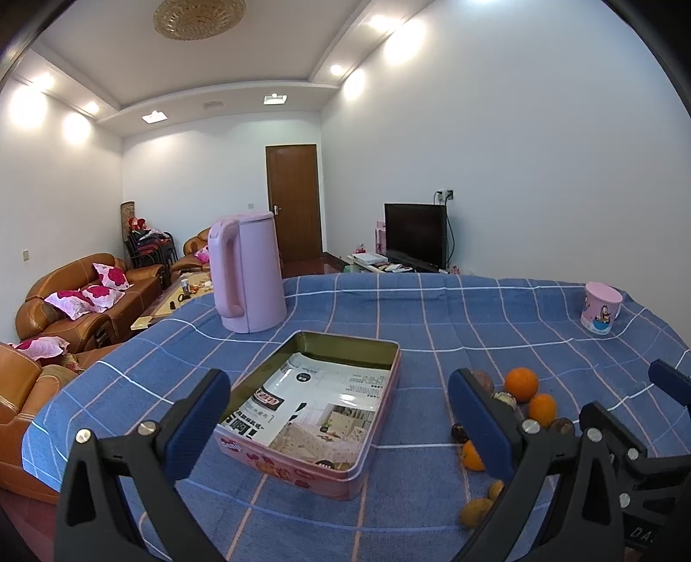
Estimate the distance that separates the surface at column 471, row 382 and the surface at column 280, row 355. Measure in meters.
0.28 m
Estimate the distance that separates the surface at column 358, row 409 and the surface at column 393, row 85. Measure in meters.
2.68 m
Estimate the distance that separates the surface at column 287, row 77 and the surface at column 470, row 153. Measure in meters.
2.87 m
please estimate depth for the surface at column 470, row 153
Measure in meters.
1.36 m
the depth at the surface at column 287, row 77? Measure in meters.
2.65 m
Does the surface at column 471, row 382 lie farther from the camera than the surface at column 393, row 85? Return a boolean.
false
